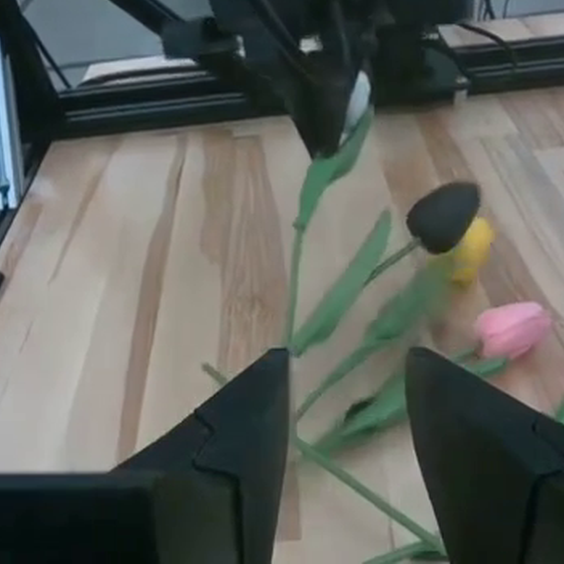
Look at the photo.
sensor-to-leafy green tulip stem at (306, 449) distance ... 28.1 cm
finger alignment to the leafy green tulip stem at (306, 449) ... Left by 0.7 cm, down by 13.0 cm
